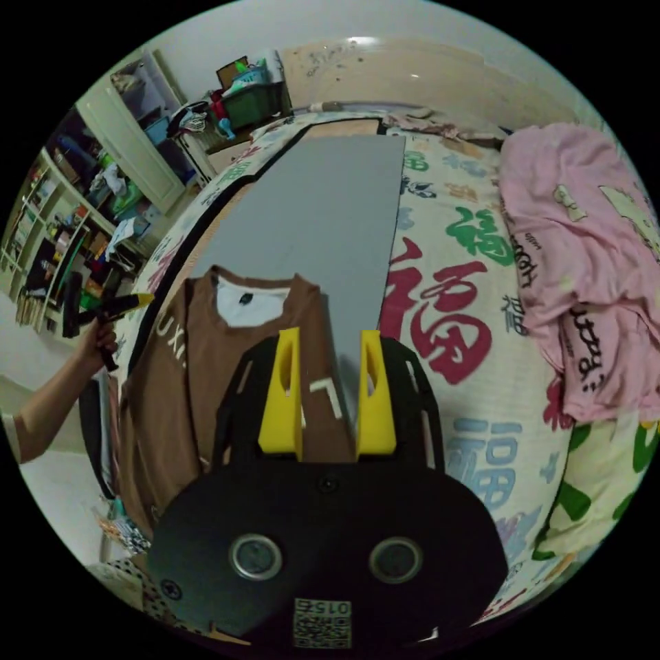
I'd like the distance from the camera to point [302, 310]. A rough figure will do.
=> about 314 mm
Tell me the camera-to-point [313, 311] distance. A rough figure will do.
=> about 309 mm
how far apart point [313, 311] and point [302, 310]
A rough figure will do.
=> about 20 mm
